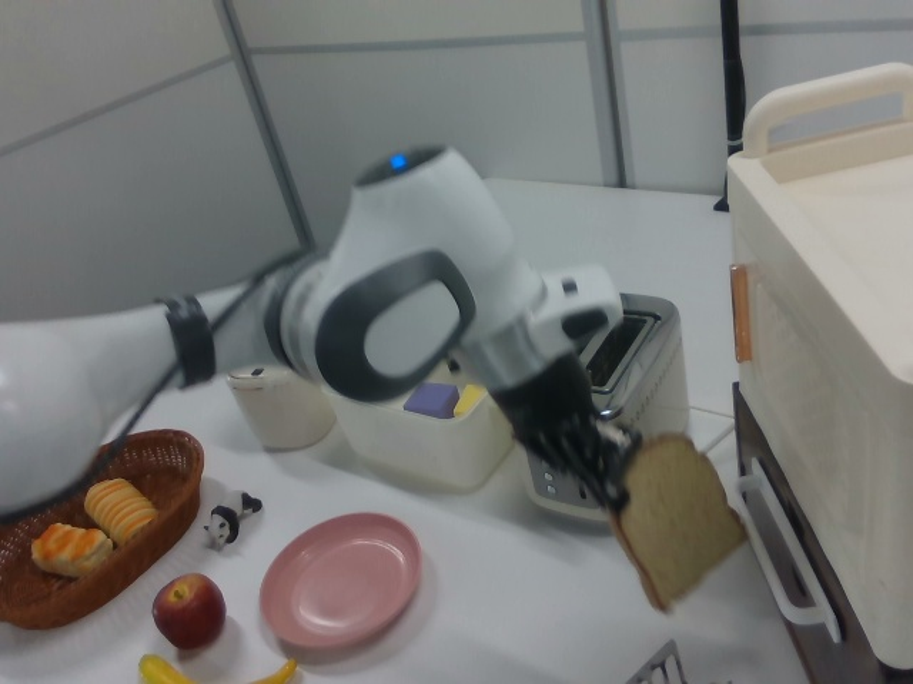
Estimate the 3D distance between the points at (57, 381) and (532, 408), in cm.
32.8
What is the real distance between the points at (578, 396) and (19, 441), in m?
0.380
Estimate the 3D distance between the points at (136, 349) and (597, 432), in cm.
33.8
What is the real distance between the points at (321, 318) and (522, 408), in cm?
18.4
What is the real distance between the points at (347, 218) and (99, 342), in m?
0.173
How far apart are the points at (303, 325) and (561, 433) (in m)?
0.242
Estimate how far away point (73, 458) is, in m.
0.470
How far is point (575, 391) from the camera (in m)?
0.651
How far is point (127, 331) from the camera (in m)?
0.567
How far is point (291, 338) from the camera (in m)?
0.576
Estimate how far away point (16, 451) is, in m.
0.441
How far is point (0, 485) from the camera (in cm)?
44.2
